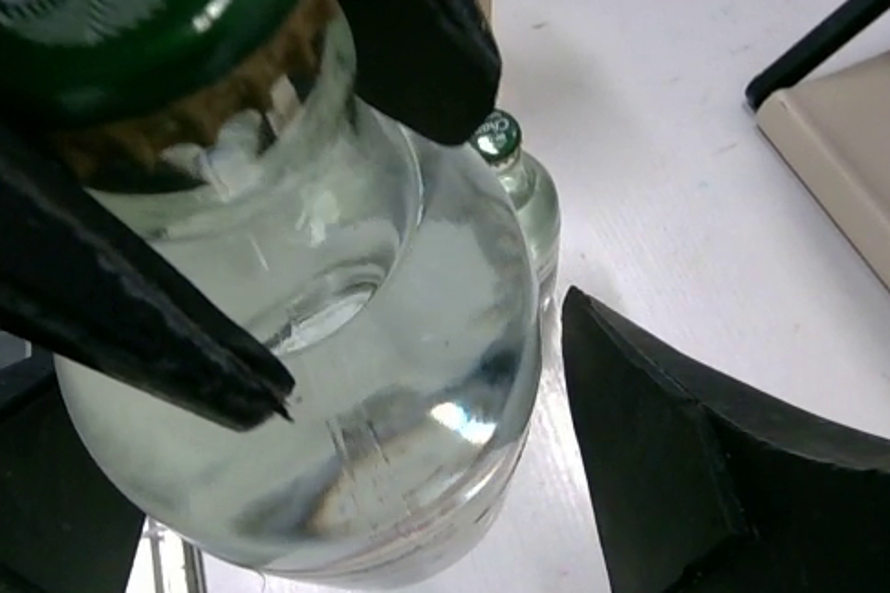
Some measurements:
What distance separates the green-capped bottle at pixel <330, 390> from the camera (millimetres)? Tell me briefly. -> 80 mm.
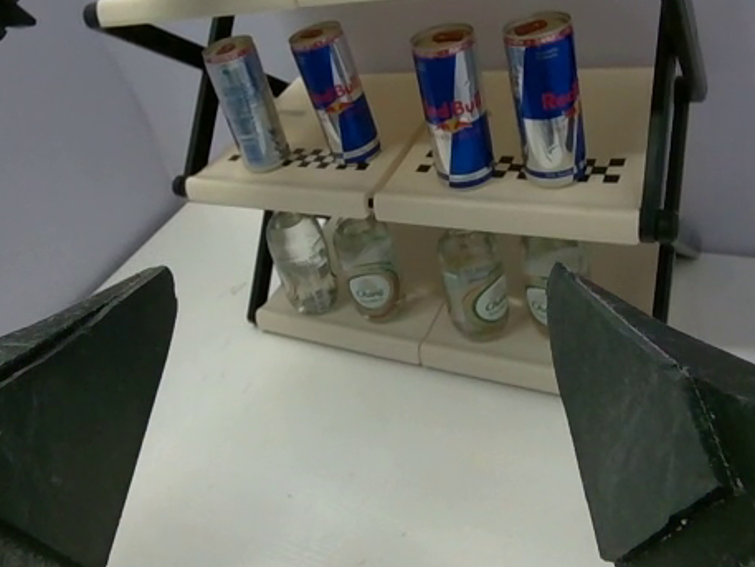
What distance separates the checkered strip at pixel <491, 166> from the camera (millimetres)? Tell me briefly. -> 560 mm.
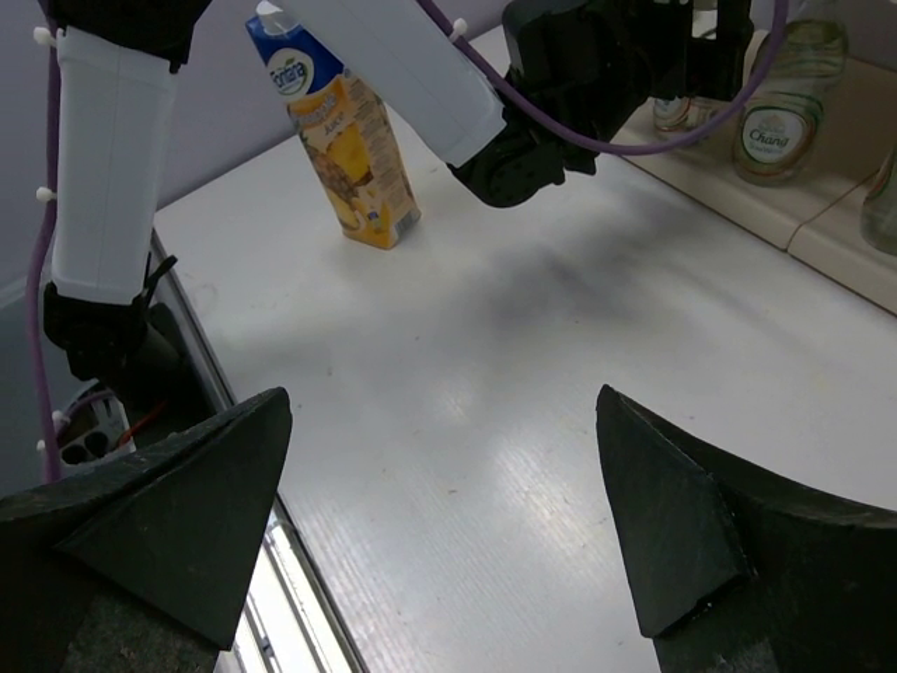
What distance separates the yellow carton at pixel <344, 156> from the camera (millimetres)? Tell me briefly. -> 489 mm.
